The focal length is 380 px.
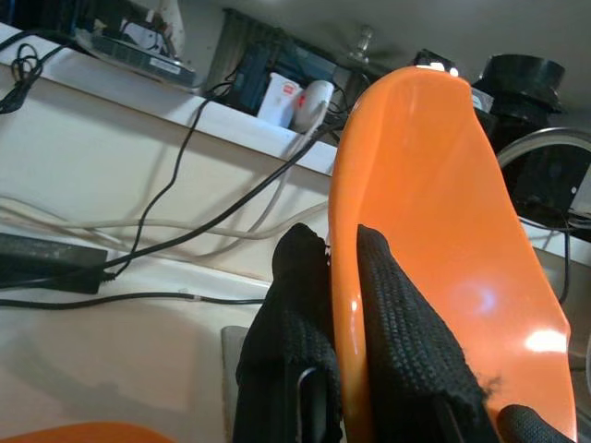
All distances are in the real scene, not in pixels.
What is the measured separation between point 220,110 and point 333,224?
370 millimetres

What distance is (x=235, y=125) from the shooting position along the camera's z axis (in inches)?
16.44

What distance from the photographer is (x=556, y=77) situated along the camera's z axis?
2.307ft

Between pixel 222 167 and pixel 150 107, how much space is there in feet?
0.343

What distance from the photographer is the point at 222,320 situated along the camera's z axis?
1.452 ft

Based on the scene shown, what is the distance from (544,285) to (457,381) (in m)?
0.166

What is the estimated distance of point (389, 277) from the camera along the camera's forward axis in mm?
68

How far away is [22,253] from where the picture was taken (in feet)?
1.214

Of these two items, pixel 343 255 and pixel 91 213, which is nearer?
pixel 343 255

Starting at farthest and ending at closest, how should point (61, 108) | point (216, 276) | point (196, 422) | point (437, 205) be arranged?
point (216, 276) → point (61, 108) → point (196, 422) → point (437, 205)

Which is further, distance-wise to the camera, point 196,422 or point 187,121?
point 187,121

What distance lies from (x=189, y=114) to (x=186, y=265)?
0.186 metres

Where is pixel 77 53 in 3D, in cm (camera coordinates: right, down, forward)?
(-21.7, -17.2, 36.5)

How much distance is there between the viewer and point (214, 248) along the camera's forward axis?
0.486 meters

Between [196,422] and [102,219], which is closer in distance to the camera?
[196,422]

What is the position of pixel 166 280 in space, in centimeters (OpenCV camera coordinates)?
(-16.4, 6.7, 47.0)

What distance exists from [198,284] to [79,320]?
152 mm

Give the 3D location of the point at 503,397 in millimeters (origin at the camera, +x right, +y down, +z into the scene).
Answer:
(95, 78, 171)

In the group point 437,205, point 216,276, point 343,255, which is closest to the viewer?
point 343,255

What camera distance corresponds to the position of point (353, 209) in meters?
0.079

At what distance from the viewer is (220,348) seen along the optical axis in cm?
39.7

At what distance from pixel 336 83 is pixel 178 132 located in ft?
0.812

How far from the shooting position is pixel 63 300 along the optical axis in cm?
36.8
